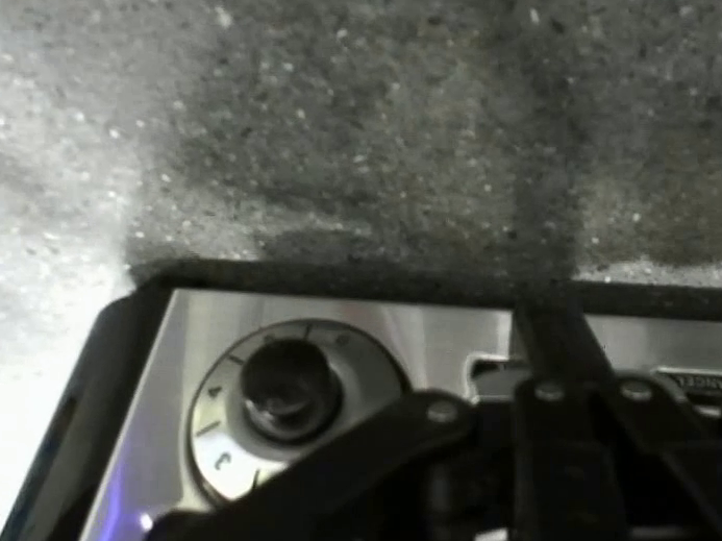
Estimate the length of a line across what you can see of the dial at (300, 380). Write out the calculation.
Physical size ≈ 4.6 cm
Edges: (190, 450), (370, 337)
Size in the image = √((370 − 190)² + (450 − 337)²) = 213 px
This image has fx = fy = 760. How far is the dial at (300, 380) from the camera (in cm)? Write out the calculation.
Depth = focal length × physical size ÷ size in the image = 760 × 4.6 ÷ 213 = 16.4 cm
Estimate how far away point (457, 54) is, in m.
0.147
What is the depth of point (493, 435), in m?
0.124
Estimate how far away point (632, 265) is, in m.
0.192
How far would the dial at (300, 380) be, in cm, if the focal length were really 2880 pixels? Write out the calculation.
Depth = focal length × physical size ÷ size in the image = 2880 × 4.6 ÷ 213 = 62.2 cm
